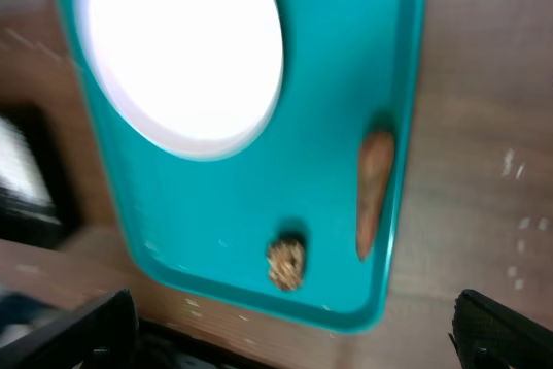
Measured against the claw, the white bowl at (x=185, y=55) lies left.
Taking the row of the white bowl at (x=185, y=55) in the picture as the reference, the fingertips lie below it.
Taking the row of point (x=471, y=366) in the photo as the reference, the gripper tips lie above it.
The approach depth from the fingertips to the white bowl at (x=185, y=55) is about 9.1 in.
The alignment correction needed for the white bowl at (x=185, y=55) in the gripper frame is 3.7 in left and 2.1 in up.
